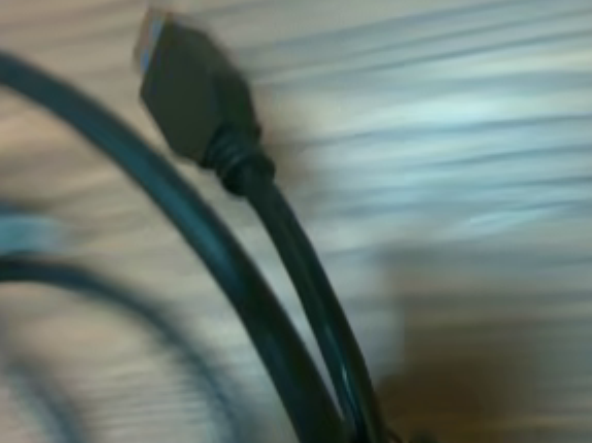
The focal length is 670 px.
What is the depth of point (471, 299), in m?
0.13
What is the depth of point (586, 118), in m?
0.13
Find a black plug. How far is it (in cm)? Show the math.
Pixel: (194, 93)
Endpoints: (156, 125), (242, 75)
Span in pixels = sqrt((242 - 156)^2 + (125 - 75)^2) = 99 px
Actual span: about 1.9 cm
Distance from the camera = focal length * actual span / span in pixels = 670 * 1.9 / 99 = 12.9 cm
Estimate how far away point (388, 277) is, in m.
0.13
